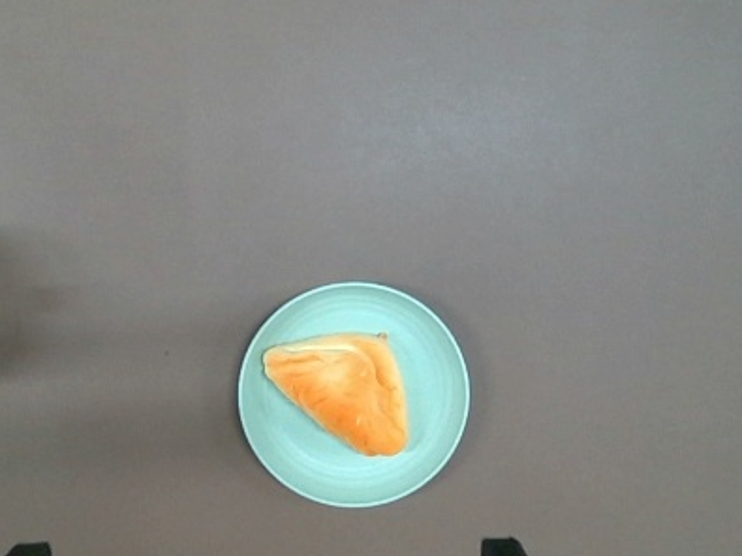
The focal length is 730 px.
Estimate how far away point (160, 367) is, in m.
0.651
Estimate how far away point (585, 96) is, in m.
0.621
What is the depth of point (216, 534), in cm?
66.7
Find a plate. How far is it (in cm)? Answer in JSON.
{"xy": [305, 459], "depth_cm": 64.7}
